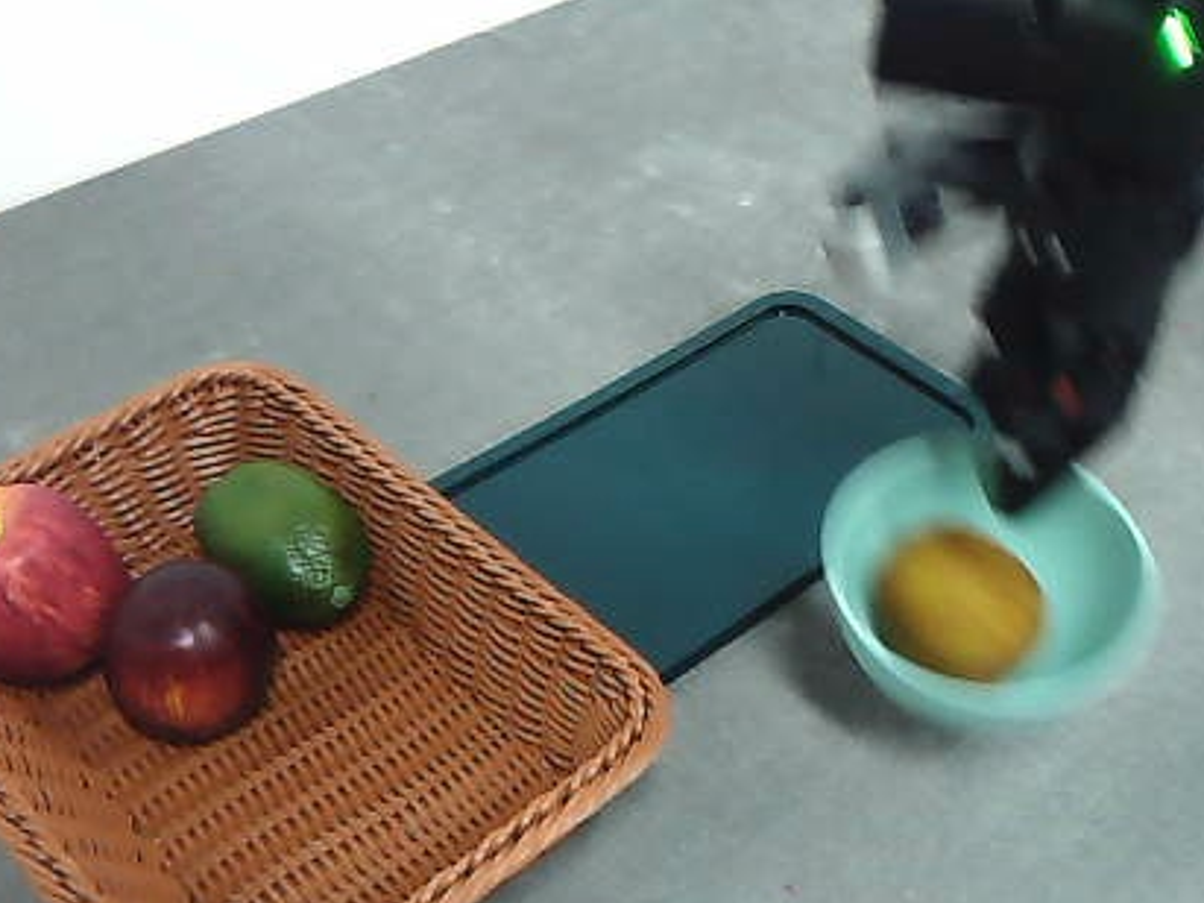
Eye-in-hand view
Length of the straight line joining the dark purple-red fruit near <188, 655> and the red apple near <13, 581> in centimetres?
Answer:
7.1
The green fruit near <282, 540> width in centimetres?
Answer:
5.0
Of the black tray and the dark purple-red fruit near <188, 655>, which has the smaller depth?
Answer:
dark purple-red fruit
In the real world, how long is the green fruit near <282, 540> in centimetres?
Answer:
7.2
How far is the green fruit near <282, 540> located from the black tray near <698, 473> in centimetres?
Answer:
19.9
